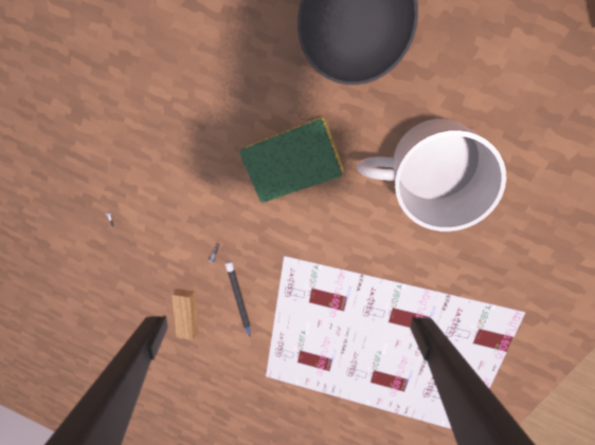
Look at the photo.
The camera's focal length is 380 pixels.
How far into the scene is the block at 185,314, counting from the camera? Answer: 0.545 meters
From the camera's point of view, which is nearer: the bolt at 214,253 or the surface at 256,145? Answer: The surface at 256,145
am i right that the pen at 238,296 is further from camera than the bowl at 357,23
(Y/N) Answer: Y
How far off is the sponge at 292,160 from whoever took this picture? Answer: 0.422 meters
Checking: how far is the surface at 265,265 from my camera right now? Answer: 0.508 meters
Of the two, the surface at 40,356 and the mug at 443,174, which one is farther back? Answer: The surface at 40,356
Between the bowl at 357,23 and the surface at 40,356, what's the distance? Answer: 0.740 meters
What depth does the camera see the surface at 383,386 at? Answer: 0.541 meters
